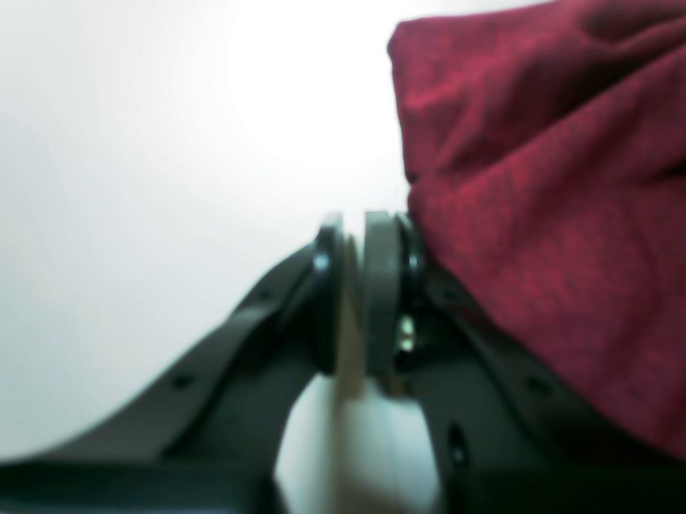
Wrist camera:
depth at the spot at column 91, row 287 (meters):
0.13
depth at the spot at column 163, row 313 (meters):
0.13
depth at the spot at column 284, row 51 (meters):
0.12
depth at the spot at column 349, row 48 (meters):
0.11
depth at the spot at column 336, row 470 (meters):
0.12
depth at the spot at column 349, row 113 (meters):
0.12
